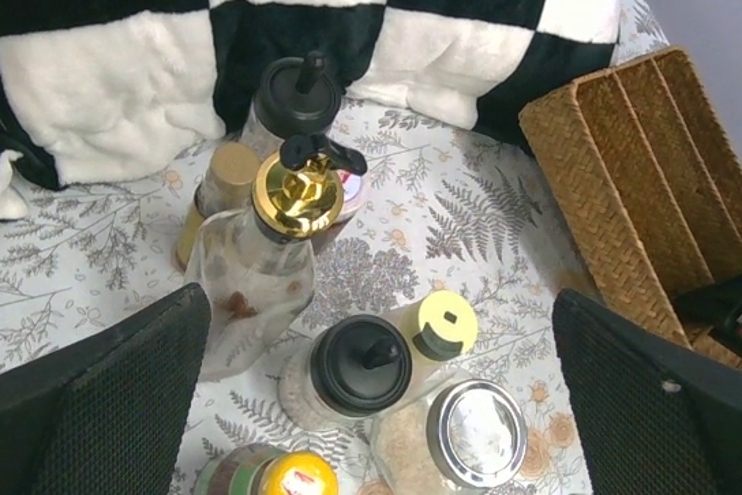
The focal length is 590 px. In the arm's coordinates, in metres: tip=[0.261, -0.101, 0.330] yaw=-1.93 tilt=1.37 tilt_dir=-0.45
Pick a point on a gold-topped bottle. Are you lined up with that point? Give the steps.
Gold-topped bottle: at (253, 257)
Spot straight below the gripper: (212, 440)
Gap right in the picture ≈ -0.018 m (measured in the arm's xy plane; from this camera angle, the point appears right of the landing spot)
Gap up in the picture ≈ 0.048 m
Picture right, in the arm's axes = (cos(yaw), sin(yaw)) = (cos(-1.93), sin(-1.93)) = (-0.352, -0.936)
Picture up, in the arm's axes = (-sin(yaw), cos(yaw)) = (0.936, -0.352)
Move = gap right * picture right + gap up * picture up = -0.018 * (-0.352, -0.936) + 0.048 * (0.936, -0.352) = (0.051, 0.000) m
Goal = tip + move = (0.261, -0.101) + (0.051, 0.000) = (0.312, -0.101) m
Distance to move = sqrt(0.051^2 + 0.000^2) = 0.051 m
Lined up (within 0.02 m)? 0.051 >= 0.02, so no
